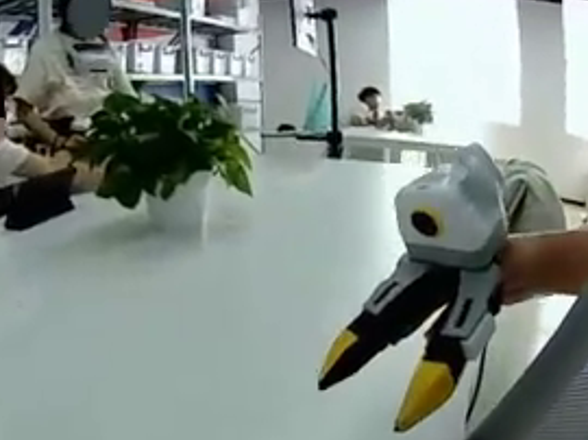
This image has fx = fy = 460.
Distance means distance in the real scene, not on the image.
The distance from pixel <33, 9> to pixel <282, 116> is 3.75 meters.
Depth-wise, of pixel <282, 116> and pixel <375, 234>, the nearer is pixel <375, 234>.
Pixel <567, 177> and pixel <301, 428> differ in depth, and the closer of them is pixel <301, 428>.
